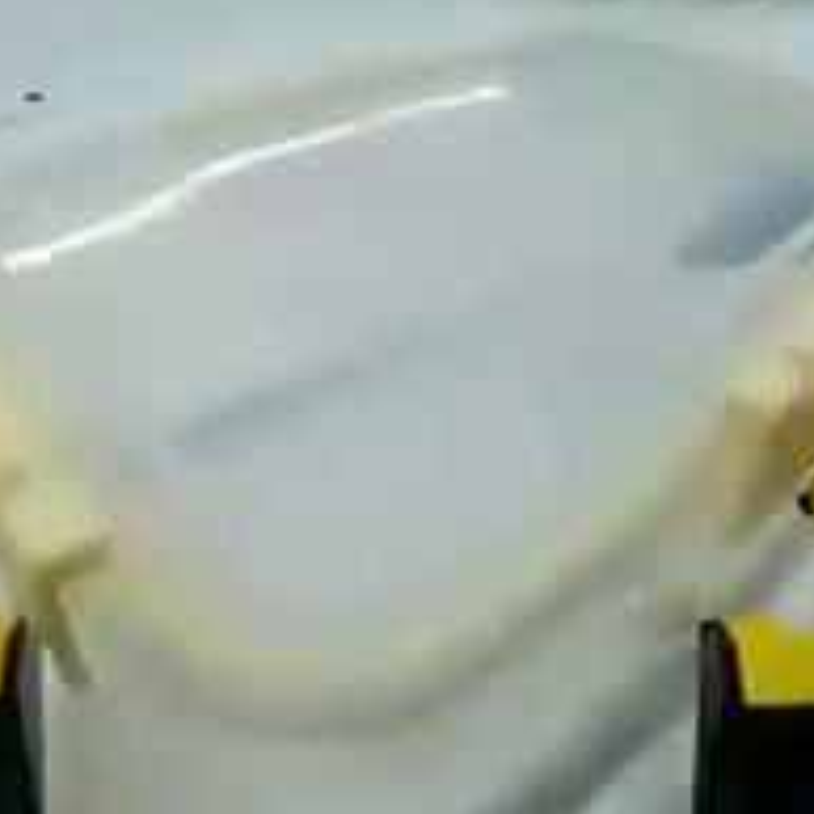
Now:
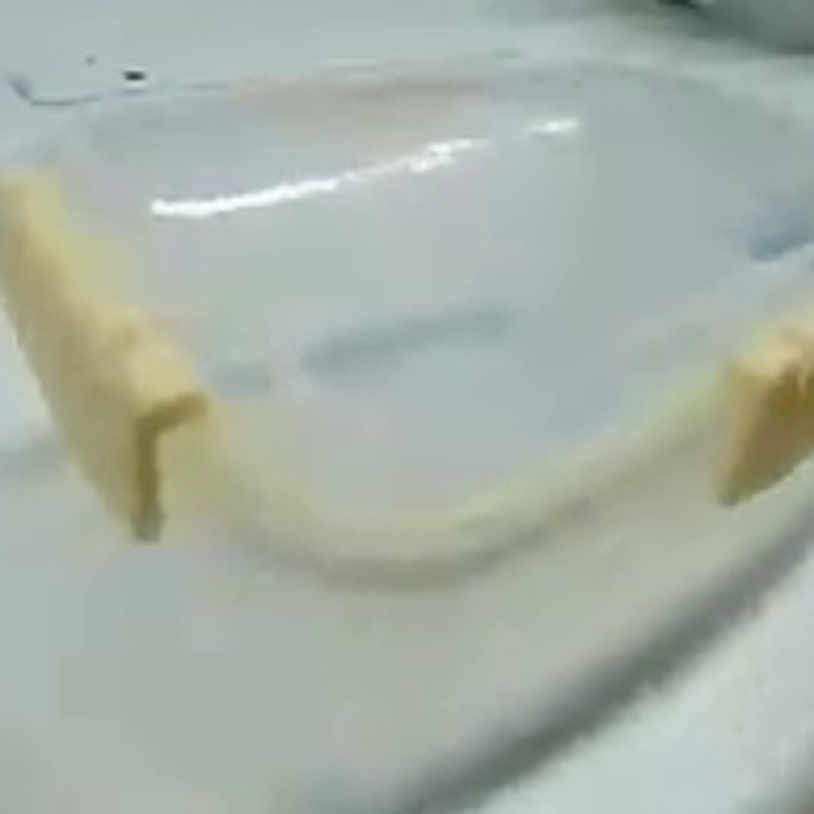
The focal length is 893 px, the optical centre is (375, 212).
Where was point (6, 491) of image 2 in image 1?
out of view
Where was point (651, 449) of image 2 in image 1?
moved
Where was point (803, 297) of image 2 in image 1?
moved
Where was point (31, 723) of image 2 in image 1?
out of view
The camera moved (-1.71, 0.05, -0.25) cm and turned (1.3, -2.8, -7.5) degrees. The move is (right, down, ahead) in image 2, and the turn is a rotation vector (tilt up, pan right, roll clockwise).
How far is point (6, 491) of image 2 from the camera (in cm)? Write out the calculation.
Match in image 1: out of view, so can't triangulate
Estimated depth: about 16.5 cm
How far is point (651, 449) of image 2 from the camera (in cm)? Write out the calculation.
Match in image 1: it moved, so can't triangulate
Estimated depth: about 9.4 cm
